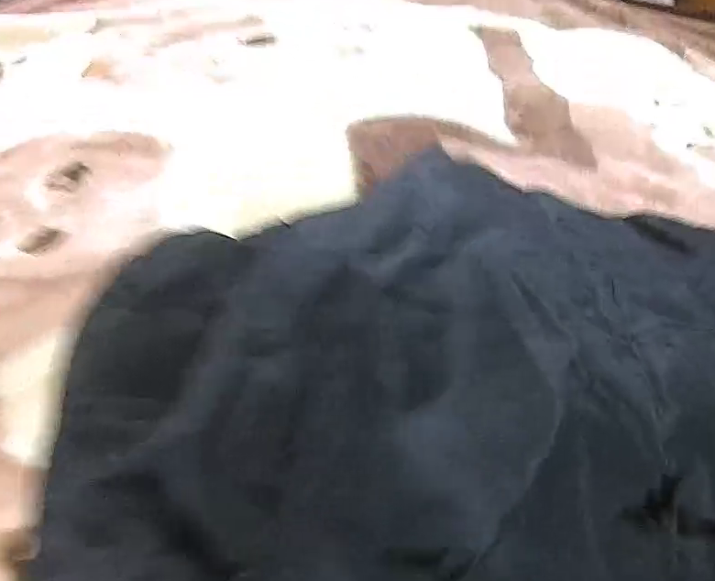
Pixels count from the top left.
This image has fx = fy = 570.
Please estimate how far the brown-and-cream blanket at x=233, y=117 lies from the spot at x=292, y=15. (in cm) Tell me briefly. Somewhere around 31.5 centimetres.
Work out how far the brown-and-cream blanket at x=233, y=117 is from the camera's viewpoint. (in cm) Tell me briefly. Estimated at 42.0 centimetres.
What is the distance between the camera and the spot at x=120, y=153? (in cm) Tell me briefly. Looks like 38.3 centimetres.
